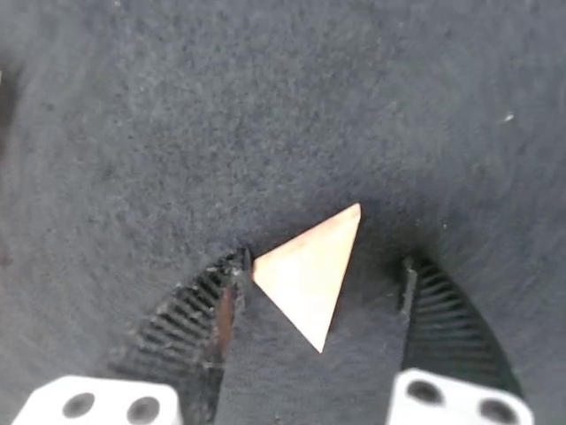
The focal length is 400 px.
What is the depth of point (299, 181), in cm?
10.5
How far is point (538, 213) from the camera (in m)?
0.111
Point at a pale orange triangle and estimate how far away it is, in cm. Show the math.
Pixel: (310, 270)
Endpoints: (262, 255), (343, 279)
Size in the image = sqrt((343 - 262)**2 + (279 - 255)**2) = 84 px
Real size ~ 2.5 cm
Distance from the camera = focal length * real size / size in the image = 400 * 2.5 / 84 = 11.9 cm
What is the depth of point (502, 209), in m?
0.110
